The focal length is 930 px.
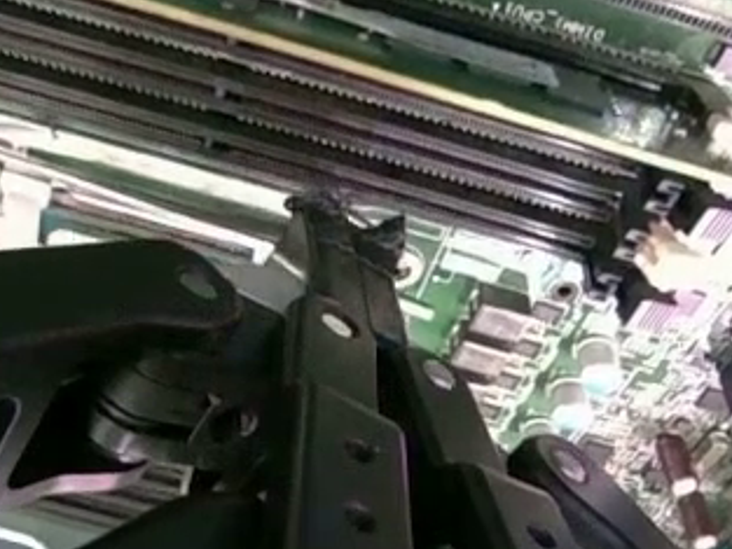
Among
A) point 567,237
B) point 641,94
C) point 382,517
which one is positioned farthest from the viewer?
point 567,237

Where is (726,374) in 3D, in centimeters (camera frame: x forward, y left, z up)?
(19.2, -7.1, -2.0)

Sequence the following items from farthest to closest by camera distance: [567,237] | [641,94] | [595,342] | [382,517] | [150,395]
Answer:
[595,342]
[567,237]
[641,94]
[150,395]
[382,517]

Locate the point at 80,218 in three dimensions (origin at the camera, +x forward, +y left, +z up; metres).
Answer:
(0.172, 0.054, 0.011)

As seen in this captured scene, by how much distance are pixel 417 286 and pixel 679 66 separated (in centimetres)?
6.1

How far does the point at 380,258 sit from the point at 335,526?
78mm

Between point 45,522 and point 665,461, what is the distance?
0.503 ft

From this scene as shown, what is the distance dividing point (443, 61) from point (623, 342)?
0.086 meters

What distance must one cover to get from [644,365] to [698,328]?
0.044ft

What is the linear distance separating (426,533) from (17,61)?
0.108 metres

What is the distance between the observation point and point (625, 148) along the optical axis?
0.126m

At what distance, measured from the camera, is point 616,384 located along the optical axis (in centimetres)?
18.7

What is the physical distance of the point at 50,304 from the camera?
0.092m

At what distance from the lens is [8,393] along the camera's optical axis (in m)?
0.088

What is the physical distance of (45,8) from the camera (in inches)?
5.94

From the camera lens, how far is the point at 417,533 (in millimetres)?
103

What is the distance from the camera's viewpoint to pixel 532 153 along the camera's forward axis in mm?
163

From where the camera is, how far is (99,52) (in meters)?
0.150

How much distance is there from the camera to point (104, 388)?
0.103m

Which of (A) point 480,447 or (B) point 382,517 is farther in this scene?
(A) point 480,447

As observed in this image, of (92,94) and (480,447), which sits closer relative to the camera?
(480,447)

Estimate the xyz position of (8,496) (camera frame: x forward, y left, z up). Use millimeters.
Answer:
(93, 37, -23)
